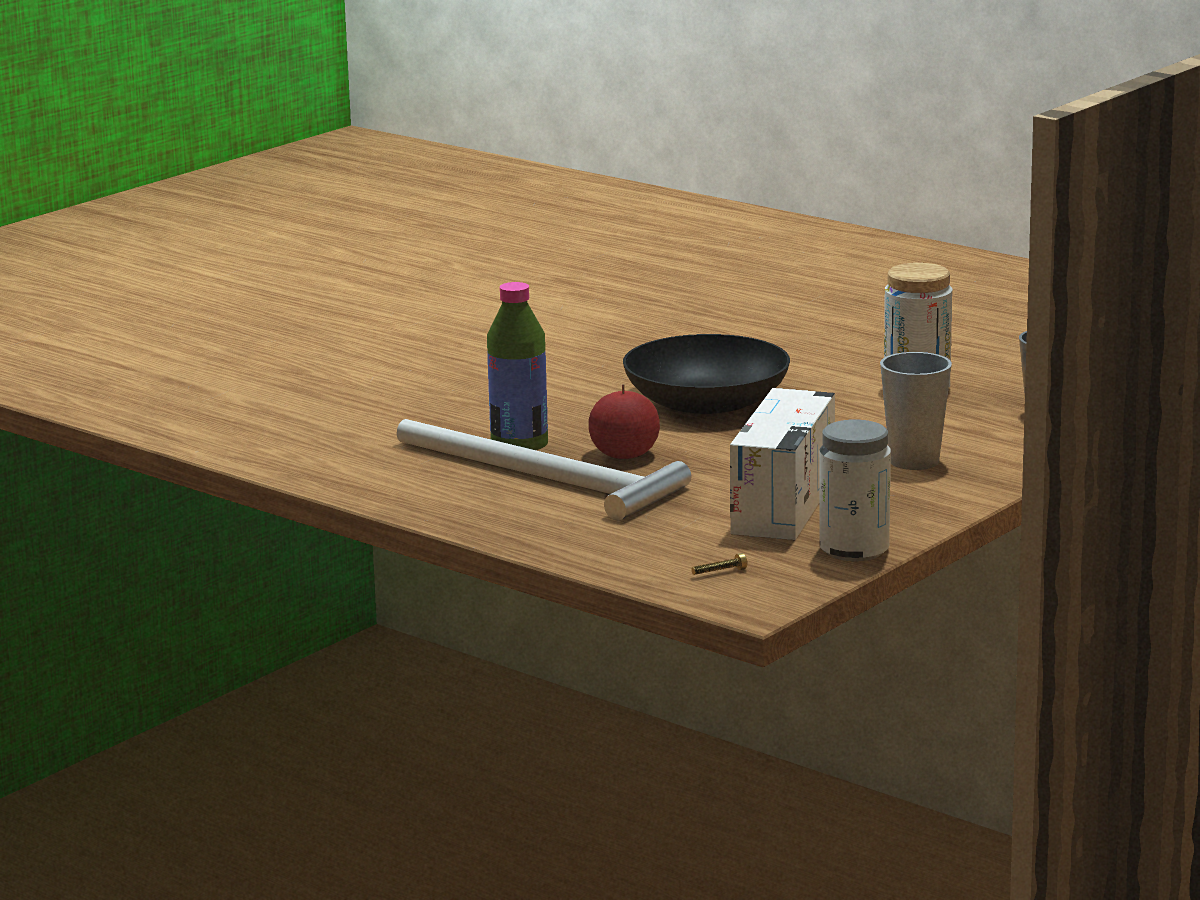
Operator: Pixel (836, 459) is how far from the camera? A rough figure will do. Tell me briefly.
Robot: The picture puts pixel (836, 459) at a depth of 9 ft.
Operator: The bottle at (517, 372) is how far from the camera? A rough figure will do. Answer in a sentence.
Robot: The picture puts the bottle at (517, 372) at a depth of 10 ft.
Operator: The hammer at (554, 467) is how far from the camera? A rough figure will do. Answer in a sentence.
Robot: The picture puts the hammer at (554, 467) at a depth of 10 ft.
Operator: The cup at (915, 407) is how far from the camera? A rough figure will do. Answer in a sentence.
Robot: The picture puts the cup at (915, 407) at a depth of 10 ft.
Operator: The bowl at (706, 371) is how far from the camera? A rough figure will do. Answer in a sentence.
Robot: The picture puts the bowl at (706, 371) at a depth of 11 ft.
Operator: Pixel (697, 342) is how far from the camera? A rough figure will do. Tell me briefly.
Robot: The picture puts pixel (697, 342) at a depth of 11 ft.
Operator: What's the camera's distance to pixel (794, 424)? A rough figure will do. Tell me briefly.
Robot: The distance between the lens and pixel (794, 424) is 9 ft.
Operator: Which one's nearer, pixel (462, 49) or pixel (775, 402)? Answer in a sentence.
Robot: Weighing pixel (462, 49) against pixel (775, 402) for camera distance, the nearer is pixel (775, 402).
